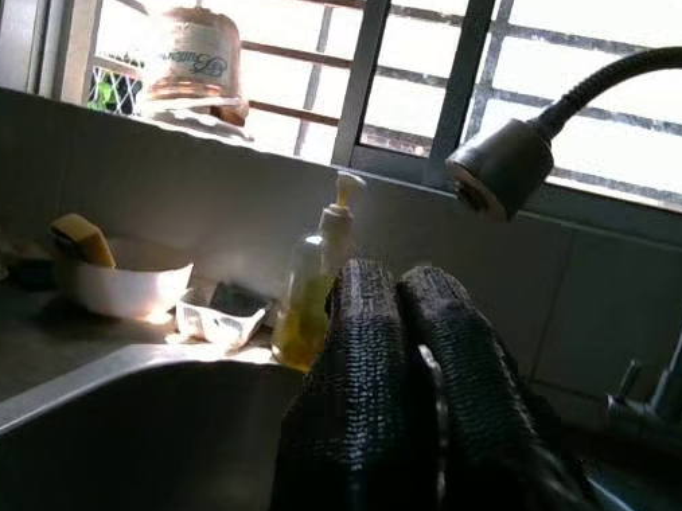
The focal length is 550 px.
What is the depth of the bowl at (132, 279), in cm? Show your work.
True span: about 12.1 cm
Endpoints: (54, 269), (186, 286)
Span in pixels = sqrt((186 - 54)^2 + (286 - 269)^2) = 133 px
Depth = focal length * true span / span in pixels = 550 * 12.1 / 133 = 50.0 cm
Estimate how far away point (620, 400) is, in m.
0.40
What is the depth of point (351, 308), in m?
0.08
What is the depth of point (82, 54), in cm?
74.9
